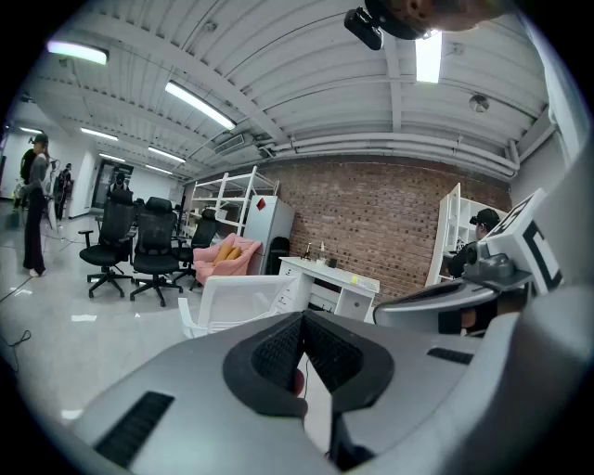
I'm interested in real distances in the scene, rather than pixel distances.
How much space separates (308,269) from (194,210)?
3992 mm

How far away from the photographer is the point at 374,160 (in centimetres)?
184.9

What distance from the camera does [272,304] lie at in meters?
0.767

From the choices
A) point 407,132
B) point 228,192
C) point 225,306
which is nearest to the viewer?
point 225,306

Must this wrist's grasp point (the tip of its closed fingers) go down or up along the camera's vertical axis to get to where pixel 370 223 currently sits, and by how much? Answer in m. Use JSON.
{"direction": "up", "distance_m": 0.283}

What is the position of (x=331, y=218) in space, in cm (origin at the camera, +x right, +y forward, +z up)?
(48.5, 211.7, 32.7)

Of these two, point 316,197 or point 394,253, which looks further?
point 316,197

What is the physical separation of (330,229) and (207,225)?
2024 mm

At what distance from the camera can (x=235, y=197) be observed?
3.370m

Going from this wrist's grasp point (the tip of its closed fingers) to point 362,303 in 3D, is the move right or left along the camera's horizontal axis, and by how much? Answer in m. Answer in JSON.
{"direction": "right", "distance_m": 0.794}

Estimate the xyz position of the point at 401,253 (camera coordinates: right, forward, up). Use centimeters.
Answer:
(130.7, 158.3, -18.3)

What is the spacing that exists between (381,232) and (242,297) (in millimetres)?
1822

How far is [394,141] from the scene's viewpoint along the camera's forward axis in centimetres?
145.2

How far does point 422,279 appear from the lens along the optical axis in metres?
1.406

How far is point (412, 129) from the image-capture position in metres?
1.340

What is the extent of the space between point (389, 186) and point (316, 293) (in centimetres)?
187.8

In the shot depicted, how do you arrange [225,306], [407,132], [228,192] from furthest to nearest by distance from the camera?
1. [228,192]
2. [407,132]
3. [225,306]

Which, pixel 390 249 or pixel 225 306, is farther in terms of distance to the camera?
pixel 390 249

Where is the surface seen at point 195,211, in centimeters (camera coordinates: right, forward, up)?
(-292.3, 333.8, 79.9)

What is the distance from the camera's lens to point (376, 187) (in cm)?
181.4

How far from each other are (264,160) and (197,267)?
259.1 centimetres

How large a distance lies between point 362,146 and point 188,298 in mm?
3103

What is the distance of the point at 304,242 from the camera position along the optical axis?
2.301 metres

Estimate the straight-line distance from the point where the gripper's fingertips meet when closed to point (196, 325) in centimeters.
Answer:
74.8

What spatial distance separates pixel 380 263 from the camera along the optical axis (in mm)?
1705

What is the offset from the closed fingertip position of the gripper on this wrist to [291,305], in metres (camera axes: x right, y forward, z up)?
(-0.114, 1.556, -0.780)
